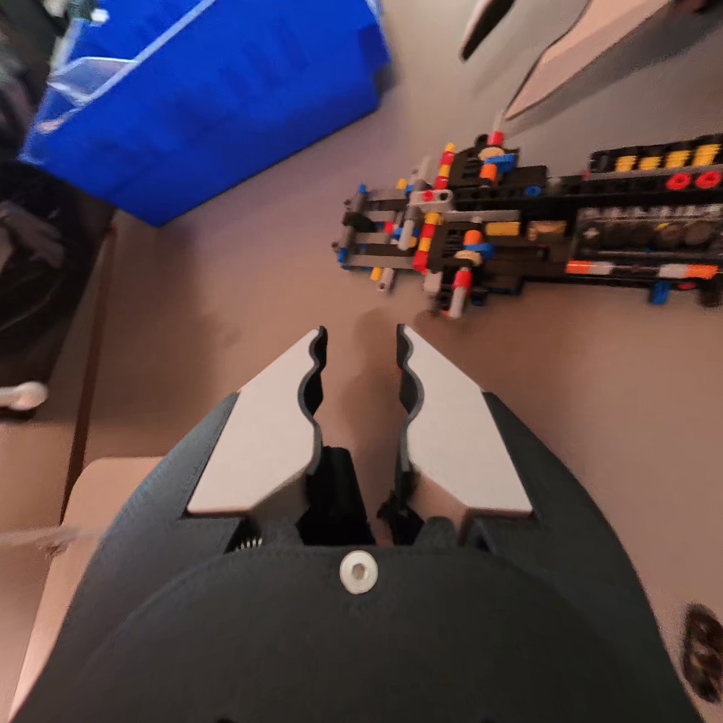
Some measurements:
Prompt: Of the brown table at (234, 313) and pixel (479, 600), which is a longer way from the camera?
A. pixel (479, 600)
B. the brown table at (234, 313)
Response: B.

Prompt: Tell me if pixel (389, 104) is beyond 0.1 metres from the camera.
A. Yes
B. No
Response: A.

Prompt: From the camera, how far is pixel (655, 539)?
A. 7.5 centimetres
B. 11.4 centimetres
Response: B.

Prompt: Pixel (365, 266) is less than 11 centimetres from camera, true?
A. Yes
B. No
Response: B.

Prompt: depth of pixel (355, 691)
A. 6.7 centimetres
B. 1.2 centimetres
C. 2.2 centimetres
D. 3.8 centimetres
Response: D.

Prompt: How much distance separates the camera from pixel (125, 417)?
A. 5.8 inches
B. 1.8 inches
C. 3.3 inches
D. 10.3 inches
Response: D.

